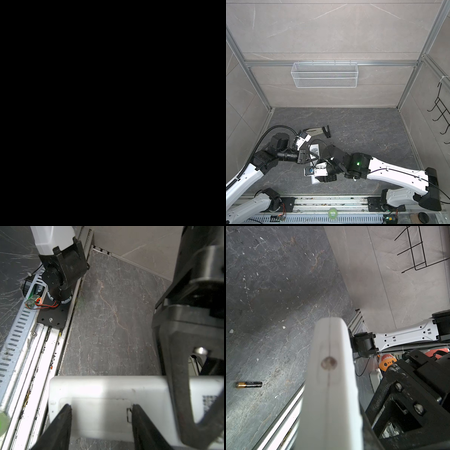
gripper to the cover @ (101,418) move?? left right up down fwd back
Answer in centimetres. Format: JSON Positive means right and up and forward. Answer: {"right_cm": 0.0, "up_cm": -1.0, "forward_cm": 0.1}
